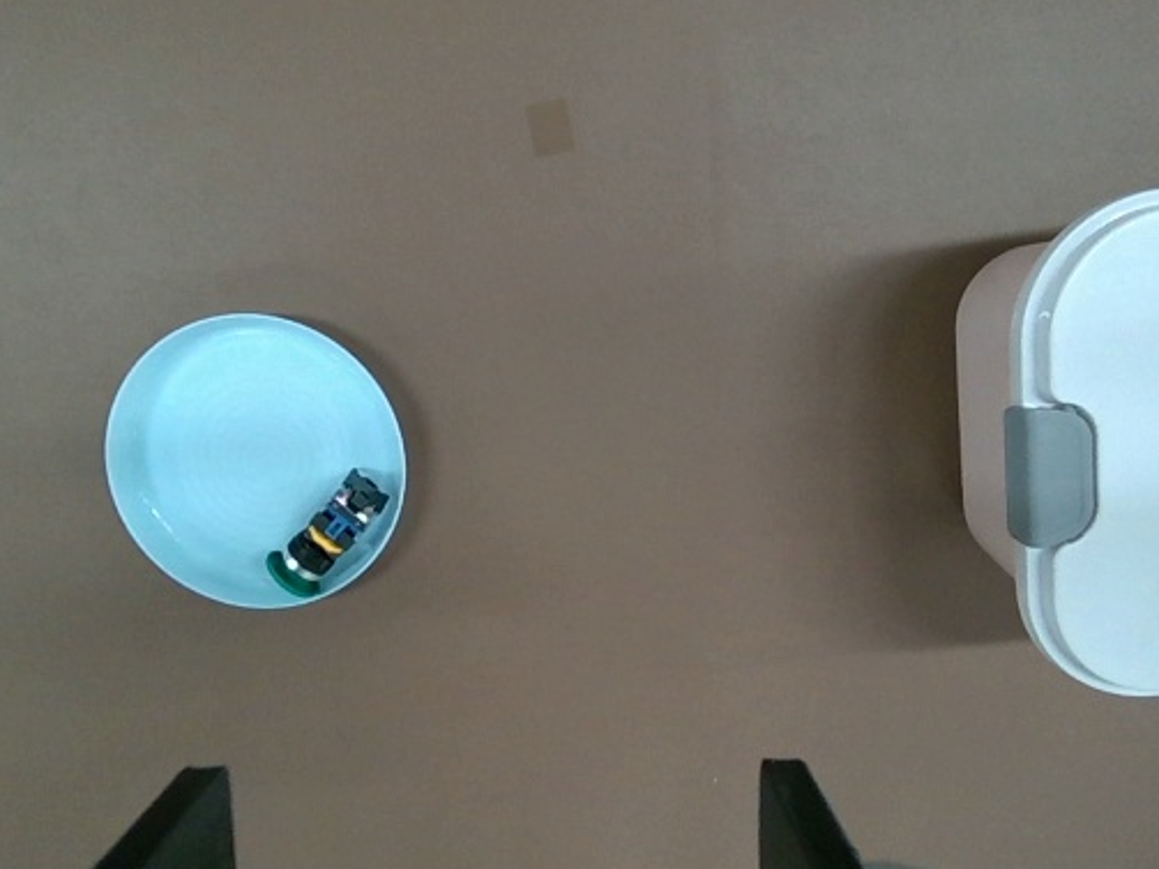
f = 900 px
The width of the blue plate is 7.3 inches.
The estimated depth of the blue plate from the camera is 22.0 inches.
